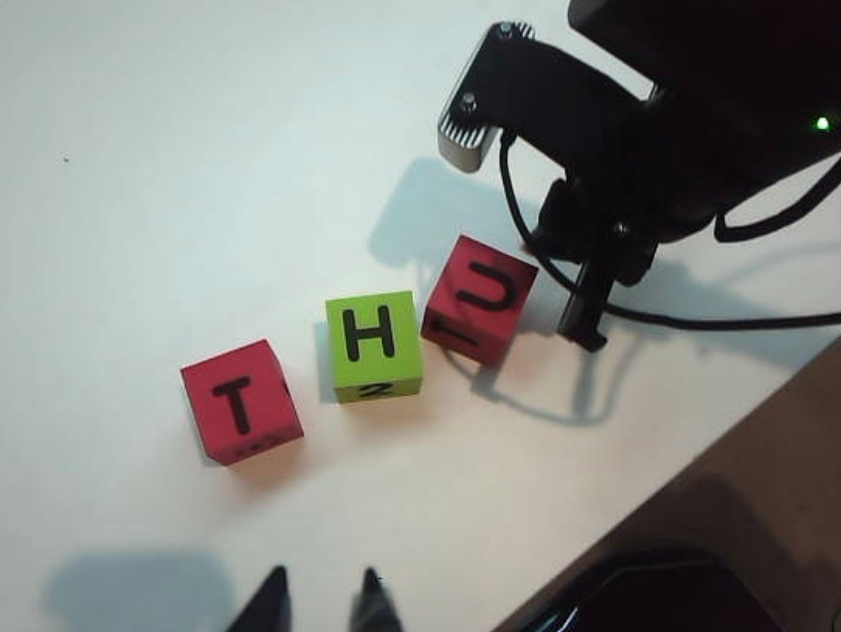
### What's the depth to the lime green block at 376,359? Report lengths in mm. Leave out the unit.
393

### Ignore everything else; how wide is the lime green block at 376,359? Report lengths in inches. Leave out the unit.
1.9

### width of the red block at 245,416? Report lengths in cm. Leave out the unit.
5.1

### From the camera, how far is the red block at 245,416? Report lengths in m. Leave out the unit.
0.382

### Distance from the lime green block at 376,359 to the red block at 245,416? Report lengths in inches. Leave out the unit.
3.0

